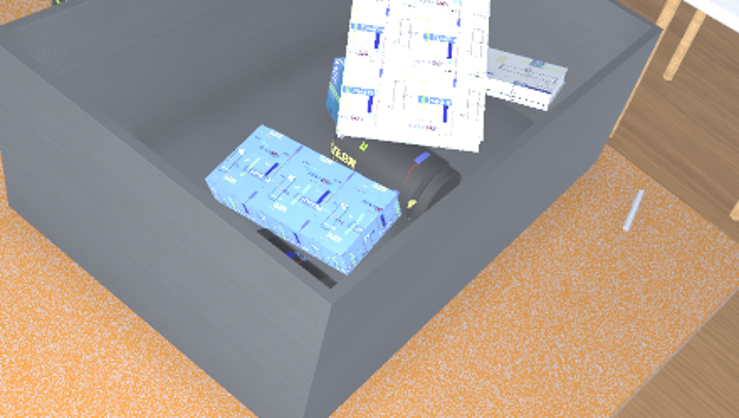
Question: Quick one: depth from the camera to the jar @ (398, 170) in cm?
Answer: 101.2cm

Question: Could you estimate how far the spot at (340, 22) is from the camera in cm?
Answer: 125.8cm

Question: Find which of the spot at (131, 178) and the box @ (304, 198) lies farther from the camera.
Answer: The box @ (304, 198)

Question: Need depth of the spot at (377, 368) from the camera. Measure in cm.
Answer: 90.5cm

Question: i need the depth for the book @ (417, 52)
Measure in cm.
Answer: 102.7cm

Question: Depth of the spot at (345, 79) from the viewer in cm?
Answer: 100.6cm

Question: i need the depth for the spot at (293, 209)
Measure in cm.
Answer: 90.2cm

